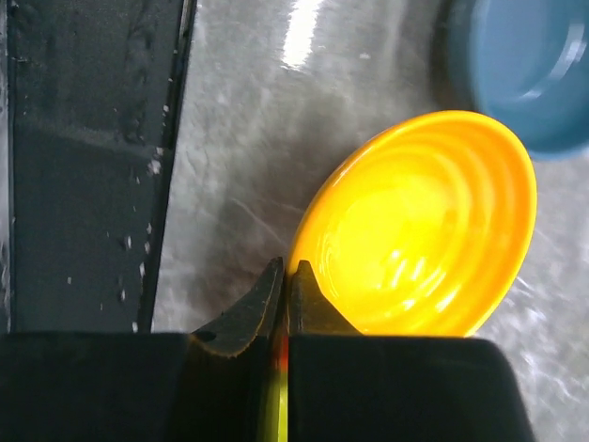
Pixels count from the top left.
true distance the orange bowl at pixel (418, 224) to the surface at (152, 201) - 0.135 m
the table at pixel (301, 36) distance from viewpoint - 0.171 m
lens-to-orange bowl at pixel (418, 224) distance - 0.188 m
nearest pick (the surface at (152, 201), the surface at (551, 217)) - the surface at (152, 201)
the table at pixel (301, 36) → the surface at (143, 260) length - 0.138 m
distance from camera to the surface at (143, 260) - 0.197 m
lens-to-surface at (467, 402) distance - 0.030 m
